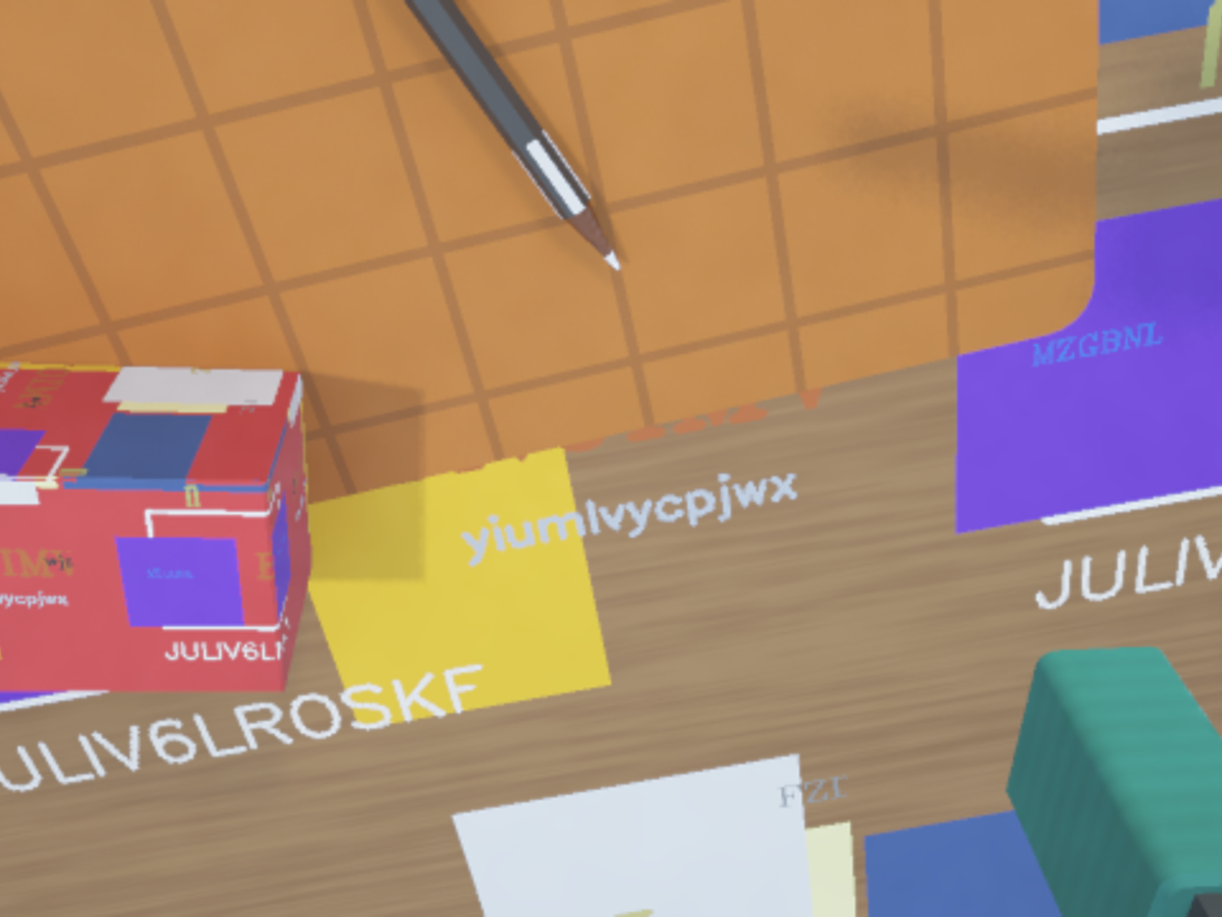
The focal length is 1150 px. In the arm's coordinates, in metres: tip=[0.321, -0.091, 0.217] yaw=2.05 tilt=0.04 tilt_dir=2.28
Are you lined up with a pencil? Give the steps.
Pencil: pixel (510, 118)
Where the gripper would land: (471, 72)
Error right in the picture ≈ 0.009 m
Error up in the picture ≈ -0.011 m
Picture right, in the arm's axes = (cos(yaw), sin(yaw)) = (cos(2.05), sin(2.05)) = (-0.461, 0.887)
Picture up, in the arm's axes = (-sin(yaw), cos(yaw)) = (-0.887, -0.461)
Move = error right · picture right + error up · picture up = 0.009 · (-0.461, 0.887) + (-0.011) · (-0.887, -0.461) = (0.006, 0.013) m
New position = tip + move = (0.321, -0.091) + (0.006, 0.013) = (0.327, -0.078) m
Length of the move = √(0.006² + 0.013²) = 0.014 m
Lined up (within 0.02 m)? 0.014 < 0.02, so yes
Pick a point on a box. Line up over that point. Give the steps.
Box: pixel (39, 528)
Where the gripper would land: (471, 72)
Error right in the picture ≈ -0.103 m
Error up in the picture ≈ -0.086 m
Picture right, in the arm's axes = (cos(yaw), sin(yaw)) = (cos(2.05), sin(2.05)) = (-0.461, 0.887)
Picture up, in the arm's axes = (-sin(yaw), cos(yaw)) = (-0.887, -0.461)
Move = error right · picture right + error up · picture up = -0.103 · (-0.461, 0.887) + (-0.086) · (-0.887, -0.461) = (0.124, -0.052) m
New position = tip + move = (0.321, -0.091) + (0.124, -0.052) = (0.445, -0.143) m
Length of the move = √(0.124² + (-0.052)²) = 0.134 m
Already lined up (within 0.02 m)? 0.134 ≥ 0.02, so no
